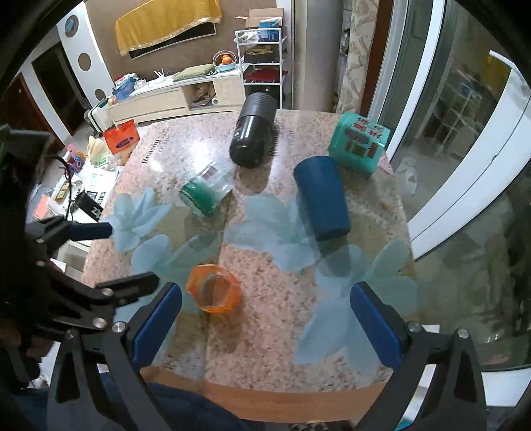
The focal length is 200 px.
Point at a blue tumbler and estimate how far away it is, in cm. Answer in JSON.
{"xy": [318, 180], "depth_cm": 28.7}
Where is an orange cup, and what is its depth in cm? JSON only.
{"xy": [214, 289], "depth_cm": 28.7}
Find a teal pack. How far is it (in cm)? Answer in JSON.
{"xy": [358, 141], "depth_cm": 29.7}
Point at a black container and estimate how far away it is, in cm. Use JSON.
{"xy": [251, 141], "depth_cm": 33.6}
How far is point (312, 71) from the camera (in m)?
1.17
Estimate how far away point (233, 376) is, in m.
0.23
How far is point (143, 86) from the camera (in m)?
1.52
